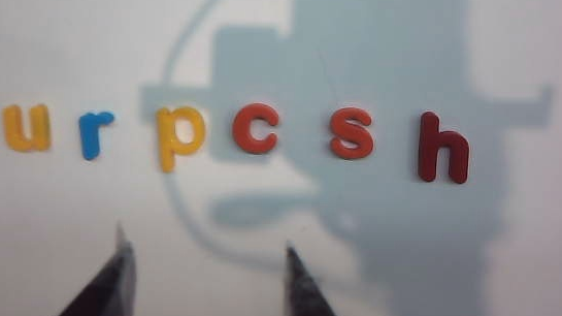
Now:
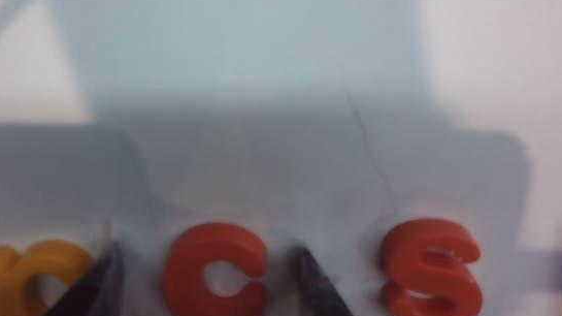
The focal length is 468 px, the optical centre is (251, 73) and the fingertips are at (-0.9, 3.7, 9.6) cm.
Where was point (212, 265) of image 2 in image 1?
[255, 121]
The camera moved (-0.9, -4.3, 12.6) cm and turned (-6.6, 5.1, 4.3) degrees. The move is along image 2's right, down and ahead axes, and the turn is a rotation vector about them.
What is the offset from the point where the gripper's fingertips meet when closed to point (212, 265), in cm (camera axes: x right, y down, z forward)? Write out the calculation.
Match in image 1: (255, 121)
Lens distortion: small
Corrected for the turn = (255, 121) rotated by (6.6, -5.1, -4.3) degrees = (215, 68)
Shift in y = 68 − 265 = -197 px
Pixels from centre = 68 − 73 = -5 px
Depth = (focal length × move down − pixels from centre × move ahead) / shift = (468 × (-4.3) − (-5) × 12.6) / (-197) = (-2012.4 − (-63)) / (-197) = -1949.4 / (-197) = 9.9 cm
Right of the camera = (x − centre x) × depth / focal length = (212 − 251) × 9.9 / 468 = -0.8 cm
Down from the camera = (y − centre y) × depth / focal length = (265 − 73) × 9.9 / 468 = 4.1 cm
From the fingertips = (right, down, depth) − fingertips = (-0.8, 4.1, 9.9) − (-0.9, 3.7, 9.6) = (0.1, 0.4, 0.3) cm
Between the fingers? yes
